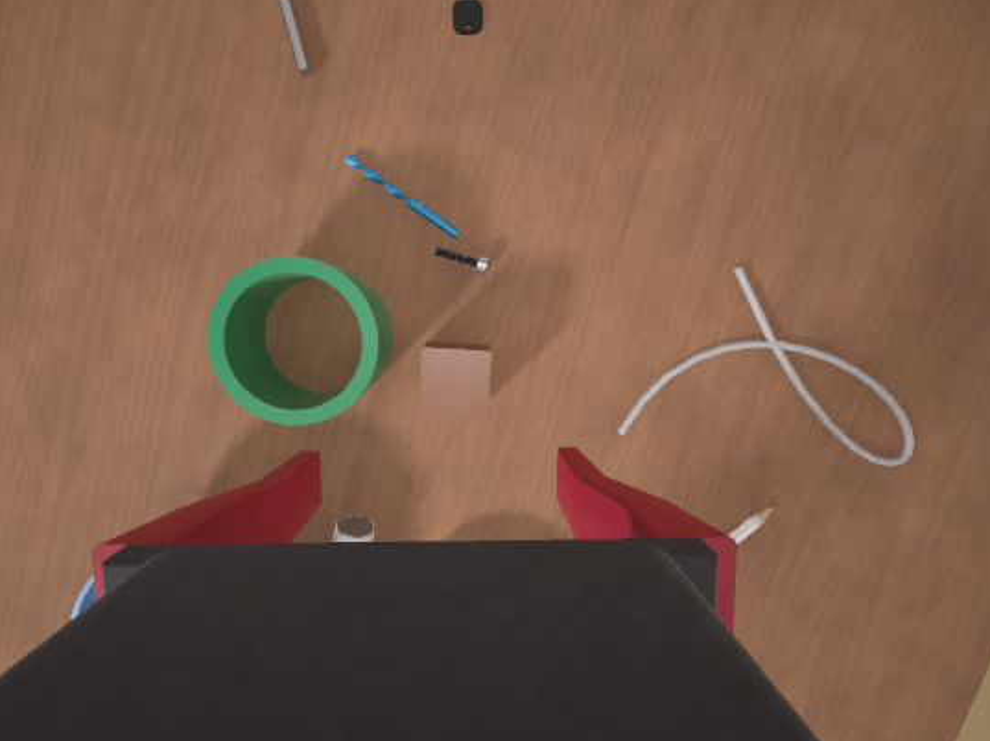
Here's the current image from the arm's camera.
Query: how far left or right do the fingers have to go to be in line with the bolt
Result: right 0.006 m
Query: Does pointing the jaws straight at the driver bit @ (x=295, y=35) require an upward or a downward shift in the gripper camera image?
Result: up
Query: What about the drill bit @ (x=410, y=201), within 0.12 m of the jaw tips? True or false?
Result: false
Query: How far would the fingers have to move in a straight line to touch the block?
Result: 0.113 m
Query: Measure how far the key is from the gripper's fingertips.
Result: 0.278 m
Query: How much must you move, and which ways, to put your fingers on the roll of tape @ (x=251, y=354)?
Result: left 0.124 m / up 0.024 m / forward 0.130 m
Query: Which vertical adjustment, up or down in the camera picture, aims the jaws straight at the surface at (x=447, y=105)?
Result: up
